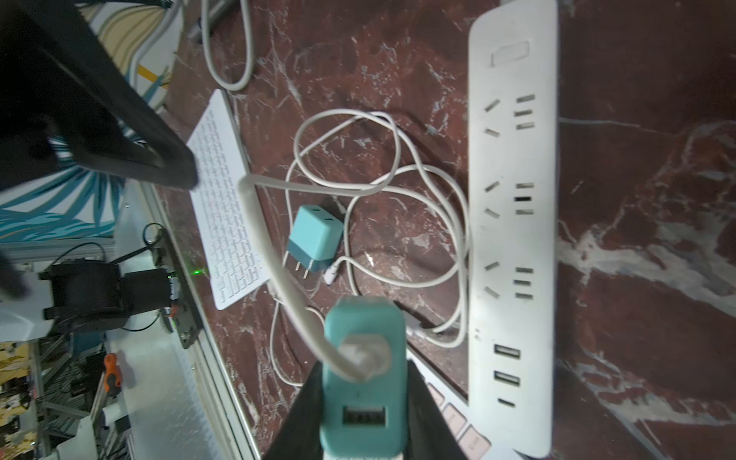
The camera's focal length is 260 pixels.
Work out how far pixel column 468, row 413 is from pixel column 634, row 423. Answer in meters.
Close to 0.083 m.
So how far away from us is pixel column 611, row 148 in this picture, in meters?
Around 0.132 m.
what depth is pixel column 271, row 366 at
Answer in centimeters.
Pixel column 271, row 366 sits about 30.8 cm away.
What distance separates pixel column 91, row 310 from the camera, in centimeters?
Estimated at 32.7 cm.
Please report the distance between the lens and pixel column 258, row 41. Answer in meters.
I'd say 0.297 m.
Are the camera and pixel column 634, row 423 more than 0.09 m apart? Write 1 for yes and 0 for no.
1
